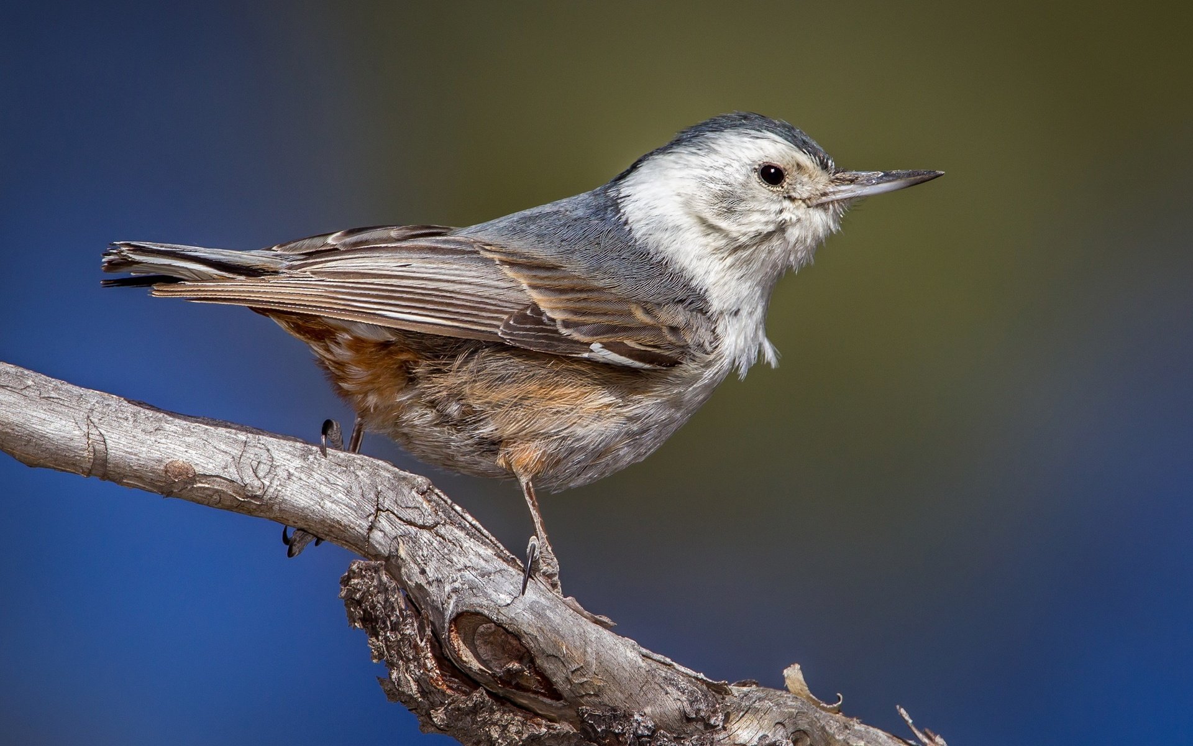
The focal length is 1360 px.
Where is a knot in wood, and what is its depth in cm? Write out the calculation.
Pixel: (498, 656)
Endpoints: (451, 621), (561, 700)
Apparent size = √((561 - 451)² + (700 - 621)²) = 135 px
Actual size ≈ 1.9 cm
Distance from the camera = focal length · actual size / apparent size = 1360 · 1.9 / 135 = 19.1 cm
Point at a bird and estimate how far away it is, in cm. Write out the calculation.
Pixel: (544, 309)
Endpoints: (109, 285), (938, 172)
Apparent size = √((938 - 109)² + (285 - 172)²) = 837 px
Actual size ≈ 13.8 cm
Distance from the camera = focal length · actual size / apparent size = 1360 · 13.8 / 837 = 22.4 cm
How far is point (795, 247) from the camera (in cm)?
24.0
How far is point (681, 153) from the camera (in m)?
0.24
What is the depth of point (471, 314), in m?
0.22
